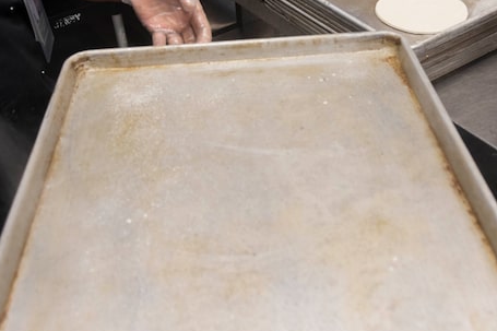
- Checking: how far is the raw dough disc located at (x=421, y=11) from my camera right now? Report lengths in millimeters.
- 1025 mm from the camera.
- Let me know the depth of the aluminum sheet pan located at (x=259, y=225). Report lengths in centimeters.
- The depth is 63.8 cm.
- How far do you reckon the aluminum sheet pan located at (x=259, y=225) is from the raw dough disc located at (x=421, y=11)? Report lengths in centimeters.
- Roughly 52.6 cm in a straight line.
